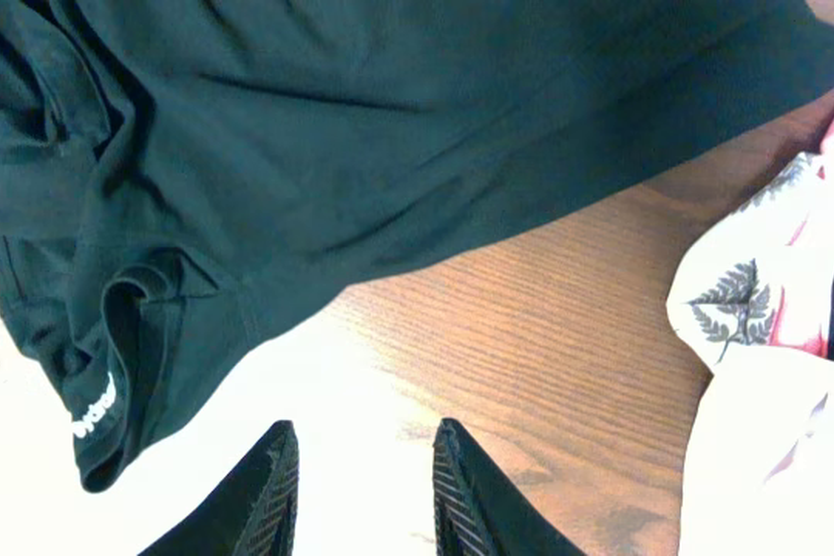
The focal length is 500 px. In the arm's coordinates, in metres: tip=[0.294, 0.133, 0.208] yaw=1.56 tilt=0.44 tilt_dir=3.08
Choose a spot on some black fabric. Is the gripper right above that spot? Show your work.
Black fabric: at (213, 159)
Where the gripper would land: (359, 334)
Offset right in the image ≈ -0.090 m
Offset up in the image ≈ 0.107 m
Image right, in the arm's axes = (cos(yaw), sin(yaw)) = (cos(1.56), sin(1.56)) = (0.011, 1.000)
Image up, in the arm's axes = (-sin(yaw), cos(yaw)) = (-1.000, 0.011)
Move = offset right × image right + offset up × image up = -0.090 × (0.011, 1.000) + 0.107 × (-1.000, 0.011) = (-0.108, -0.089) m
New position = tip + move = (0.294, 0.133) + (-0.108, -0.089) = (0.186, 0.044) m
Length of the move = √((-0.108)² + (-0.089)²) = 0.140 m
Lined up (within 0.02 m)? 0.140 ≥ 0.02, so no
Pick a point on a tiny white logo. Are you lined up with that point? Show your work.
Tiny white logo: at (84, 425)
Where the gripper would land: (359, 334)
Offset right in the image ≈ -0.164 m
Offset up in the image ≈ -0.054 m
Image right, in the arm's axes = (cos(yaw), sin(yaw)) = (cos(1.56), sin(1.56)) = (0.011, 1.000)
Image up, in the arm's axes = (-sin(yaw), cos(yaw)) = (-1.000, 0.011)
Move = offset right × image right + offset up × image up = -0.164 × (0.011, 1.000) + (-0.054) × (-1.000, 0.011) = (0.052, -0.165) m
New position = tip + move = (0.294, 0.133) + (0.052, -0.165) = (0.346, -0.032) m
Length of the move = √(0.052² + (-0.165)²) = 0.173 m
Lined up (within 0.02 m)? 0.173 ≥ 0.02, so no
